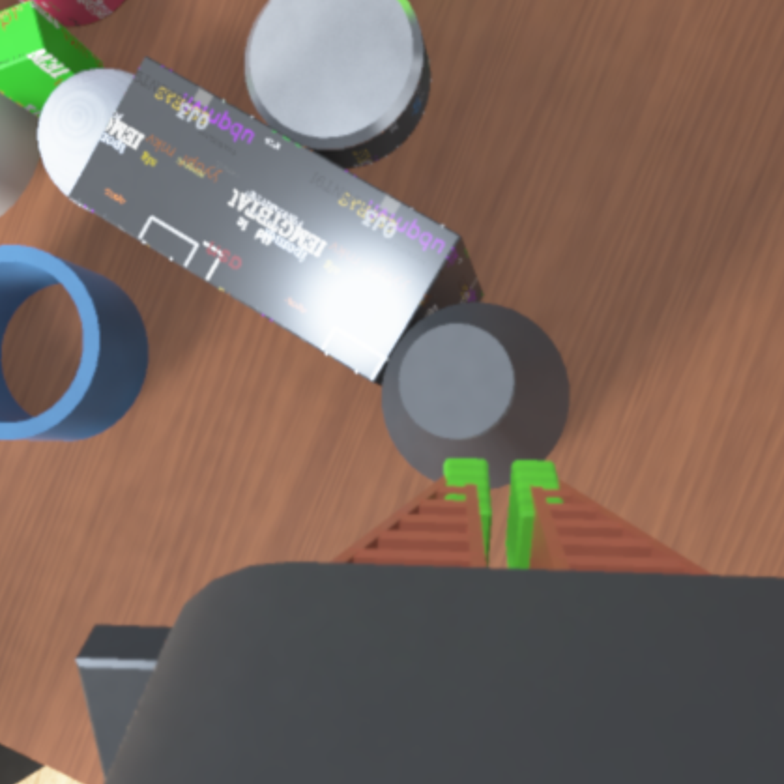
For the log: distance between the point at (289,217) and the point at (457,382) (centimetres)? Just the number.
12.4

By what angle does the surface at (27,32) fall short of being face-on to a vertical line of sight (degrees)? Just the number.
1

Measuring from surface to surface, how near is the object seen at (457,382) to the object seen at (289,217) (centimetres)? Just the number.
0.5

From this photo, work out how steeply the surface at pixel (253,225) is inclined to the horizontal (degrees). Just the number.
0

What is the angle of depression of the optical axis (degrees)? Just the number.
79

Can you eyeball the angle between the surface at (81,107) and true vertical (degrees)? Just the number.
81

